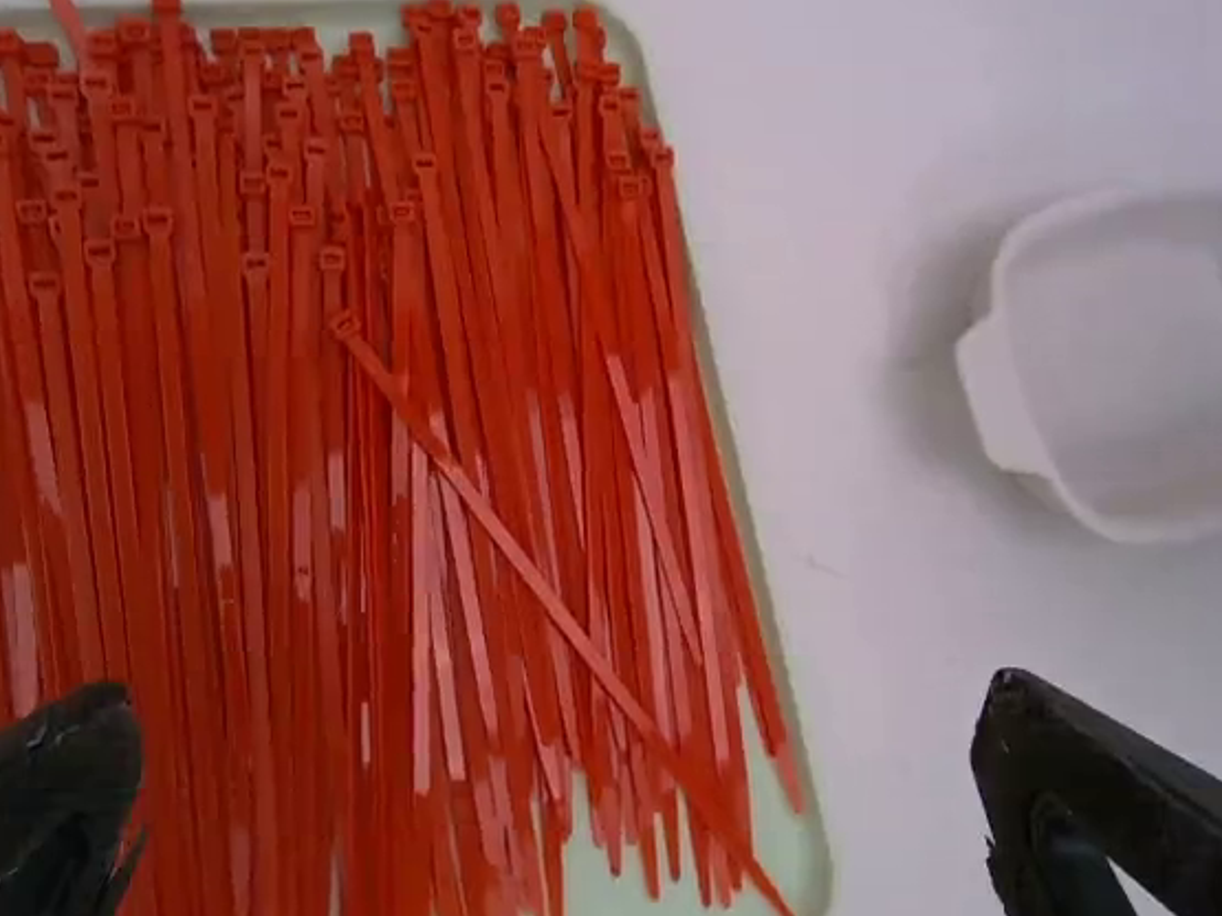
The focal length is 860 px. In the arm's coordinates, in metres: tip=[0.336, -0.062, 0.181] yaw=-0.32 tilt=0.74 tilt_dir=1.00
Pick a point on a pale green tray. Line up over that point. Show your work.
Pale green tray: pixel (725, 426)
Where the gripper would land: (424, 666)
Error right in the image ≈ 0.115 m
Error up in the image ≈ 0.089 m
Image right, in the arm's axes = (cos(yaw), sin(yaw)) = (cos(-0.32), sin(-0.32)) = (0.949, -0.315)
Image up, in the arm's axes = (-sin(yaw), cos(yaw)) = (0.315, 0.949)
Move = error right * image right + error up * image up = 0.115 * (0.949, -0.315) + 0.089 * (0.315, 0.949) = (0.137, 0.048) m
Target = tip + move = (0.336, -0.062) + (0.137, 0.048) = (0.473, -0.014) m
Length of the move = sqrt(0.137^2 + 0.048^2) = 0.145 m
Lined up already (within 0.02 m)? 0.145 >= 0.02, so no
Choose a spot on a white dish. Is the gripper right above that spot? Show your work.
White dish: pixel (1121, 360)
Where the gripper would land: (424, 666)
Error right in the image ≈ 0.316 m
Error up in the image ≈ 0.130 m
Image right, in the arm's axes = (cos(yaw), sin(yaw)) = (cos(-0.32), sin(-0.32)) = (0.949, -0.315)
Image up, in the arm's axes = (-sin(yaw), cos(yaw)) = (0.315, 0.949)
Move = error right * image right + error up * image up = 0.316 * (0.949, -0.315) + 0.130 * (0.315, 0.949) = (0.341, 0.024) m
Target = tip + move = (0.336, -0.062) + (0.341, 0.024) = (0.677, -0.038) m
Length of the move = sqrt(0.341^2 + 0.024^2) = 0.342 m
Lined up (within 0.02 m)? 0.342 >= 0.02, so no
